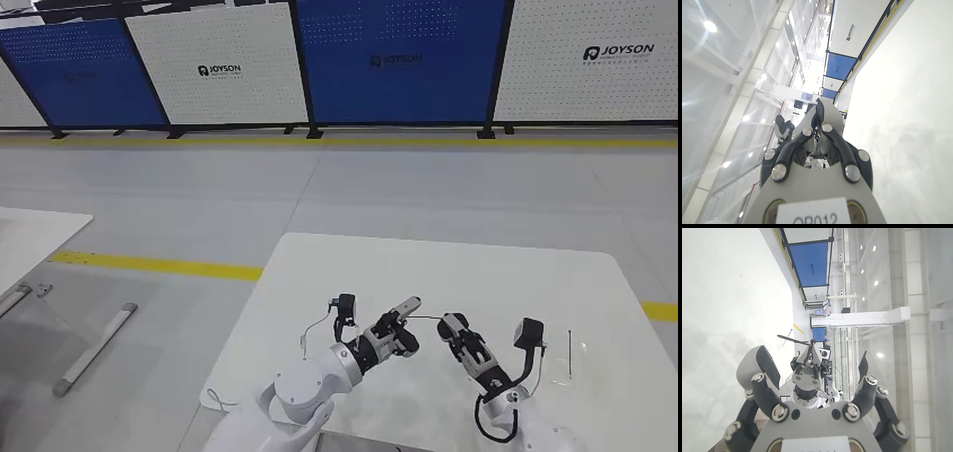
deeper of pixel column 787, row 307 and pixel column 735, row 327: pixel column 787, row 307
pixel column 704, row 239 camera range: 15.8 centimeters
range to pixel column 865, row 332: 383.6 centimeters
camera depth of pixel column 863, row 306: 391.0 centimeters
